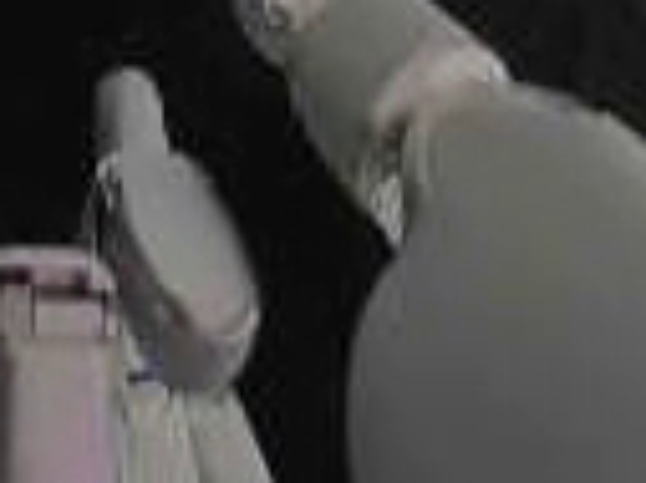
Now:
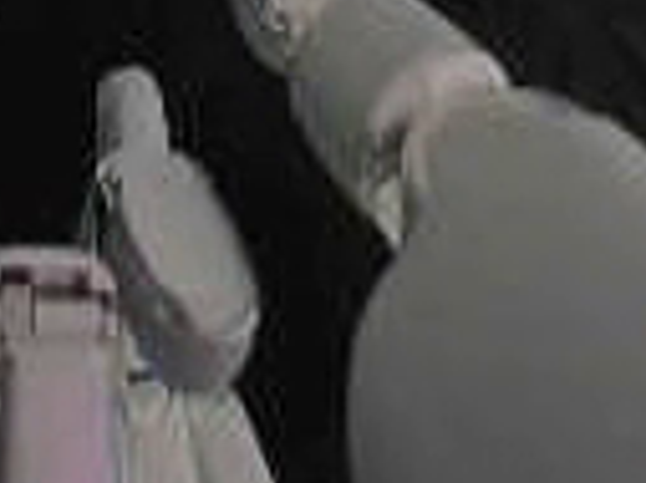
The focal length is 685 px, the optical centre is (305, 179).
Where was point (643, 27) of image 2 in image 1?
out of view
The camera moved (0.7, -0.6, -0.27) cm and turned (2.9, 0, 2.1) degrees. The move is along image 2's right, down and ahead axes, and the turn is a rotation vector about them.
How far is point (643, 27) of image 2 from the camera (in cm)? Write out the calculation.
Same point in image 1: out of view, so can't triangulate
Depth by eye ≈ 97.3 cm
